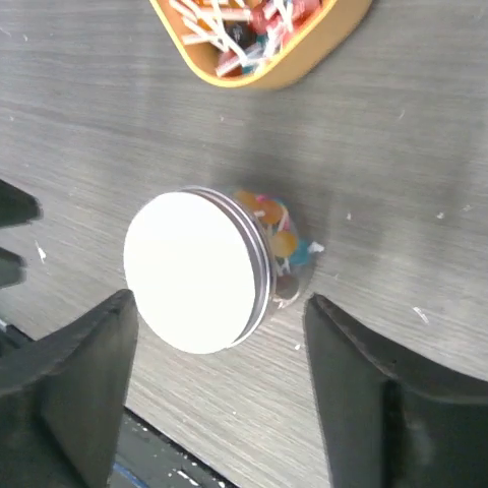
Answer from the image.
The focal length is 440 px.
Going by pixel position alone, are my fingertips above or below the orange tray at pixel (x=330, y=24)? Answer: Below
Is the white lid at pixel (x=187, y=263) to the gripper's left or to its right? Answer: Left
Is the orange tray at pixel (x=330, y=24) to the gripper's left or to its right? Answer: Right
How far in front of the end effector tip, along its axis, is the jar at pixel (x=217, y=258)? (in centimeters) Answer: 4.5 cm
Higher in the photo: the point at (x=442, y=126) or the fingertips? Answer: The point at (x=442, y=126)
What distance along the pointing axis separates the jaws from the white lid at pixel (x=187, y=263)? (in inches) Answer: 2.0 in
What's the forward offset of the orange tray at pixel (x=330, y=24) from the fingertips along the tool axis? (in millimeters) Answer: 115 mm
